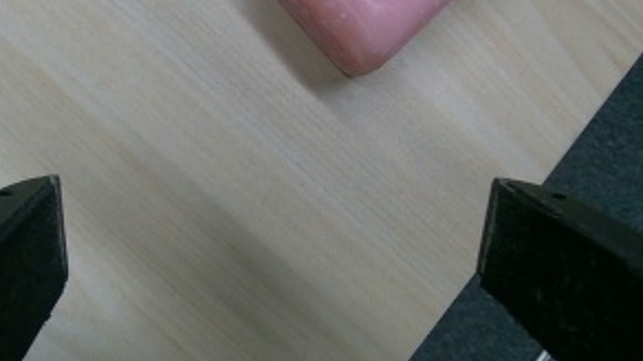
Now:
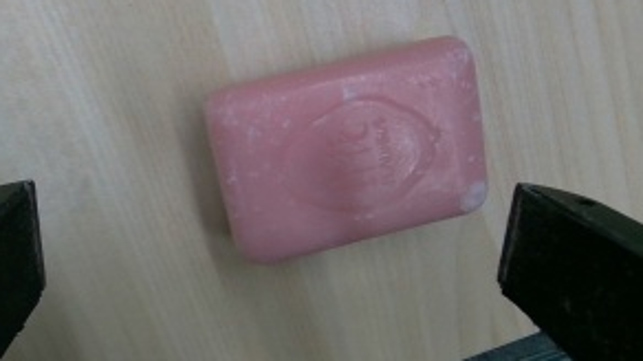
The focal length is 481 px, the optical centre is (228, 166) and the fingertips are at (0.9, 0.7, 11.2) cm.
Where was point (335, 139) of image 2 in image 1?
out of view
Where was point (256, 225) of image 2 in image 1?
[363, 14]
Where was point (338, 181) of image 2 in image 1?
out of view
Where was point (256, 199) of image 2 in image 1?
out of view
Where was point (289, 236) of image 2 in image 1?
[396, 14]
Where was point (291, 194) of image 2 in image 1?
out of view
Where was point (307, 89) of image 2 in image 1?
out of view
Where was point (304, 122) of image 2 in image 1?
out of view
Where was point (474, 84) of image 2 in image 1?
out of view
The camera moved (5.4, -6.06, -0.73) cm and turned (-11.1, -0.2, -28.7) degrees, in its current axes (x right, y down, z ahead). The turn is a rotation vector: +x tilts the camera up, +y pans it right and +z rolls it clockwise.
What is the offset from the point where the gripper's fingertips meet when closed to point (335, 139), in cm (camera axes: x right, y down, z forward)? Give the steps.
Match in image 1: out of view, so can't triangulate
Depth by eye ≈ 13.0 cm
Right of the camera = (x - centre x) × depth / focal length = (335 - 228) × 13.0 / 481 = 2.9 cm
Down from the camera = (y - centre y) × depth / focal length = (139 - 166) × 13.0 / 481 = -0.7 cm
Offset = (right, down, depth) - fingertips = (2.9, -0.7, 13.0) - (0.9, 0.7, 11.2) = (2.0, -1.4, 1.8) cm
If I closed now, would that point be between the fingertips? no
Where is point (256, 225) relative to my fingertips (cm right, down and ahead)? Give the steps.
Match in image 1: (363, 14)
Lens distortion: small
Without the rotation = (363, 14) rotated by (11.1, 0.2, 28.7) degrees = (458, 1)
Shift in y = 1 - 225 = -224 px
Pixels from centre = 1 - 166 = -165 px
Depth = (focal length × move down - pixels from centre × move ahead) / shift = (481 × (-6.06) - (-165) × (-0.73)) / (-224) = (-2914.86 - 120.45) / (-224) = -3035.31 / (-224) = 13.6 cm
Right of the camera = (x - centre x) × depth / focal length = (256 - 228) × 13.6 / 481 = 0.8 cm
Down from the camera = (y - centre y) × depth / focal length = (225 - 166) × 13.6 / 481 = 1.7 cm
Offset = (right, down, depth) - fingertips = (0.8, 1.7, 13.6) - (0.9, 0.7, 11.2) = (-0.1, 1.0, 2.4) cm
If I closed now, would that point be between the fingertips? no
